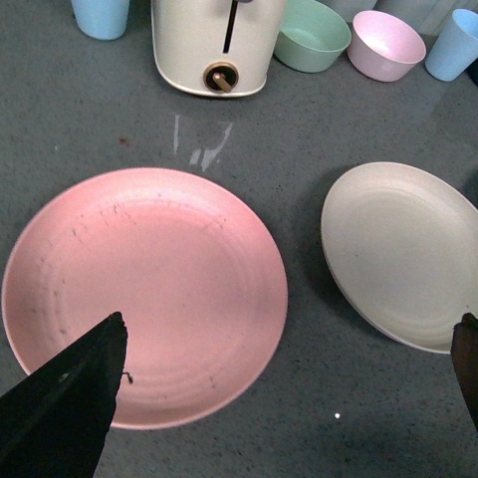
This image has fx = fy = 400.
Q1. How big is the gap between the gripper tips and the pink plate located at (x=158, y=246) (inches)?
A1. The pink plate located at (x=158, y=246) is 11.1 inches away.

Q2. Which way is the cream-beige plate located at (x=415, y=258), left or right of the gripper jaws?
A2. Should be right.

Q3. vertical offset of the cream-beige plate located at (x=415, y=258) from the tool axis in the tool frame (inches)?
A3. The up/down offset of the cream-beige plate located at (x=415, y=258) from the tool axis, in gripper coordinates, is 6.2 inches down.

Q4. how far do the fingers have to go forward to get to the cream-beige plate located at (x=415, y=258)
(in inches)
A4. 11.2 inches ahead.

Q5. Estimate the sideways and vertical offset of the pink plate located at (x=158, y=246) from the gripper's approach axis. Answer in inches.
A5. The in-plane displacement from the gripper axis to the pink plate located at (x=158, y=246) amounts to 3.7 inches left and 4.5 inches down.

